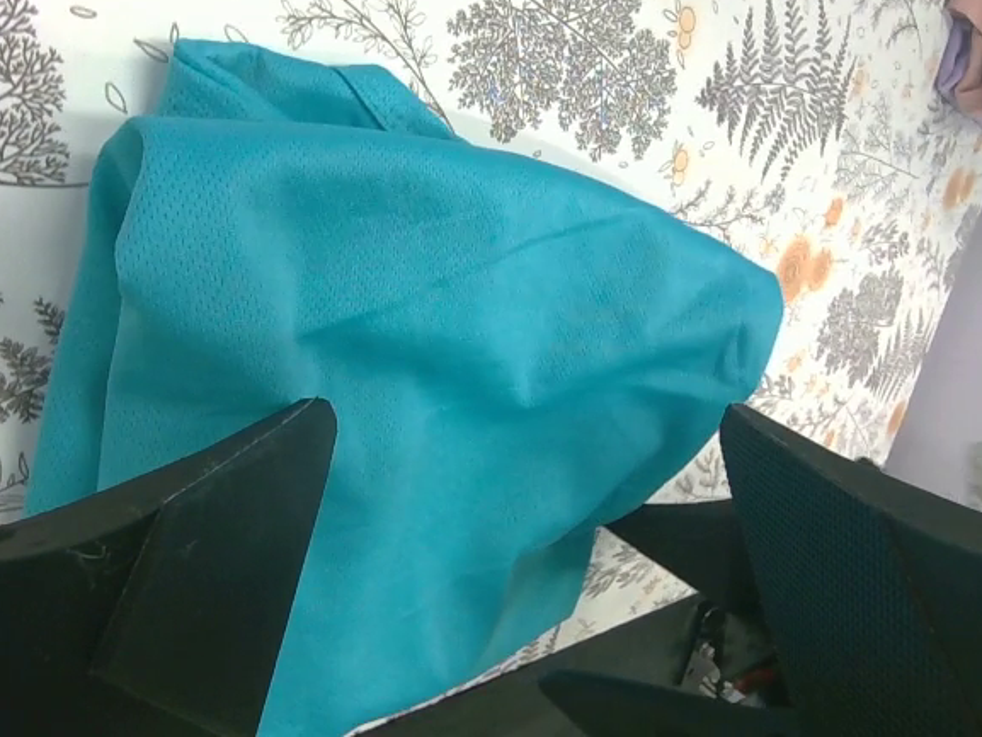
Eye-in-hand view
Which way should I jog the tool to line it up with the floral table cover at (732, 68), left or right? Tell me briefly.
Right, no doubt.
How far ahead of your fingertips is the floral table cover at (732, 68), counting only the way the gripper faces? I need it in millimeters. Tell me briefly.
Something like 216mm.
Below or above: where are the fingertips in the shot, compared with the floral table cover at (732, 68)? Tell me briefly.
The fingertips appear below the floral table cover at (732, 68) in the shot.
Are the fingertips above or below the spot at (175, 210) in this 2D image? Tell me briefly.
In the 2D image, the fingertips are below the spot at (175, 210).
